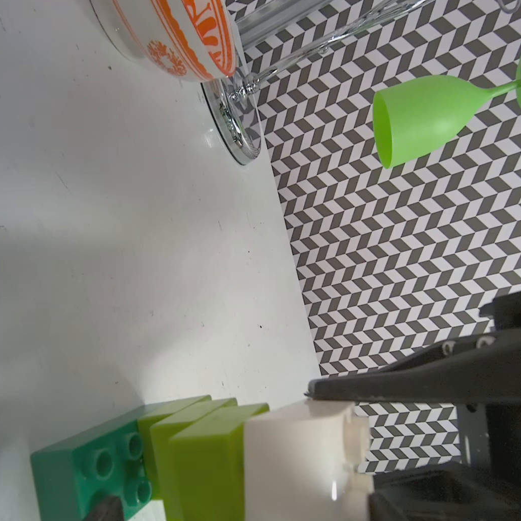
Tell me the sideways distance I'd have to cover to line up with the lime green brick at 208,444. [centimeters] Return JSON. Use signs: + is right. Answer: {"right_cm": -0.5}
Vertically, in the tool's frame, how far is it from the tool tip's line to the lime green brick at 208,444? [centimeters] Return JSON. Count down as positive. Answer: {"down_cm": -1.5}
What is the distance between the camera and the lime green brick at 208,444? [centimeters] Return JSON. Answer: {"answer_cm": 9.4}
